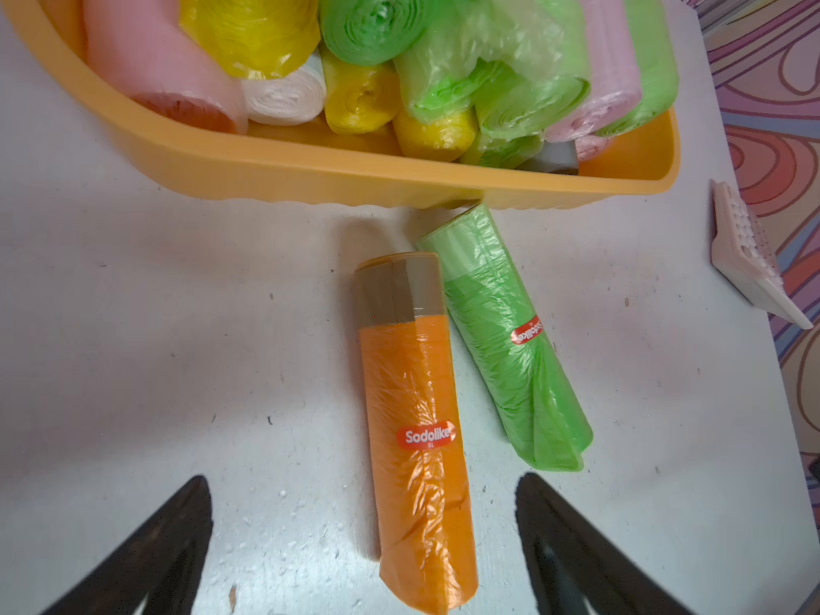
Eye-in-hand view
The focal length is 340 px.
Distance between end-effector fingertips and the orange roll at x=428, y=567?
0.08 metres.
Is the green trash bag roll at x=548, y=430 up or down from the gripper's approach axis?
Down.
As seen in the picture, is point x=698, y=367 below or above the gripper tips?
Above.
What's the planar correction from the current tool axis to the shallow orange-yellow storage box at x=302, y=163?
Left: 0.02 metres, then up: 0.08 metres.
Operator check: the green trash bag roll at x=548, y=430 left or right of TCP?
Right.
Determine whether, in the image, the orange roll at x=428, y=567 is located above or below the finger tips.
Below.
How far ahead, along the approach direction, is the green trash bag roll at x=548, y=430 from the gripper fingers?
0.08 metres.
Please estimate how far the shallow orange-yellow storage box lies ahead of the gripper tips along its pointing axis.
0.05 metres.
